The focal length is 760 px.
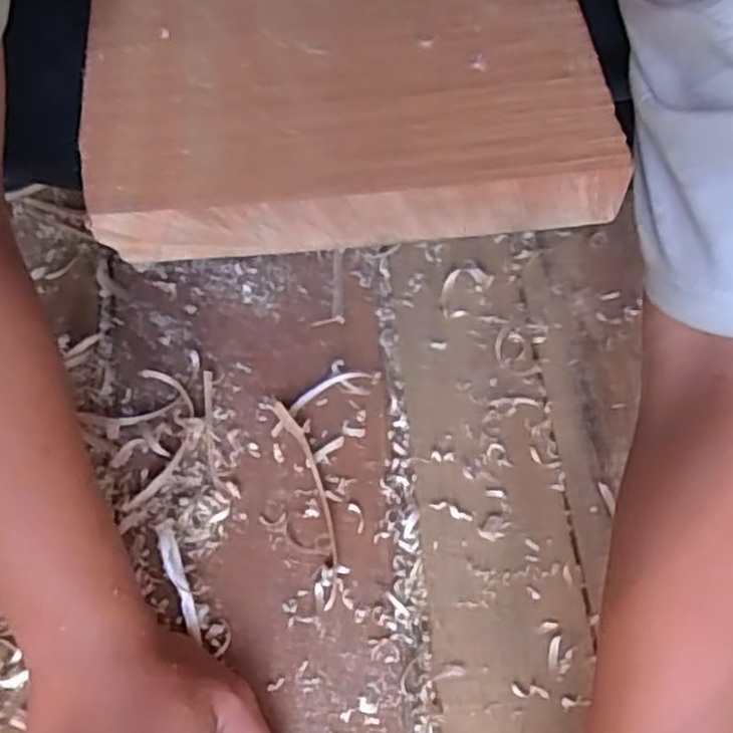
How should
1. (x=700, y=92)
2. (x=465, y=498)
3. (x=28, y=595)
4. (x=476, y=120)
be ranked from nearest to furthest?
1. (x=700, y=92)
2. (x=476, y=120)
3. (x=28, y=595)
4. (x=465, y=498)

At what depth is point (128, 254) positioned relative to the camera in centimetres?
28.9

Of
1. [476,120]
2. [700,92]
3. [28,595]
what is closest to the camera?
[700,92]

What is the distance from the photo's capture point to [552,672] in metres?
0.392

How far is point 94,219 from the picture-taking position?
0.273 metres

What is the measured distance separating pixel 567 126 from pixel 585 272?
0.228 m

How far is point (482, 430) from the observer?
1.462 feet

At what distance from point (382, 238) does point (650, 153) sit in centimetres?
10.2

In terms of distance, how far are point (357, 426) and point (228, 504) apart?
0.282ft

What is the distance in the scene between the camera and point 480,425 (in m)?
0.447

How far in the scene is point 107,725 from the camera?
337mm

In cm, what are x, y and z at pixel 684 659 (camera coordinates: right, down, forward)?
(11.5, 10.6, 27.7)

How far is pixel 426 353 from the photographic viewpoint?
46.5 cm

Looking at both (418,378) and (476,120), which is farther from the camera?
(418,378)

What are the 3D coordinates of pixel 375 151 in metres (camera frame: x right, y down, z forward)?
(0.003, -0.080, 0.283)

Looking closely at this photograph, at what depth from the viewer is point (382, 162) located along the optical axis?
0.279 m

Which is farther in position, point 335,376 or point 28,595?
point 335,376

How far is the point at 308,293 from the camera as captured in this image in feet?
1.592

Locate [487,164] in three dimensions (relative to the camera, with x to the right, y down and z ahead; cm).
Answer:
(4.4, -7.3, 27.6)

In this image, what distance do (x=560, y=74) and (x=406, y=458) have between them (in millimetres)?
224

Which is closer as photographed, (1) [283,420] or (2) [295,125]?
(2) [295,125]

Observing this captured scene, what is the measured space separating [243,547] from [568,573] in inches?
7.01

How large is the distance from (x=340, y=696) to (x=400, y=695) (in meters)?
0.030
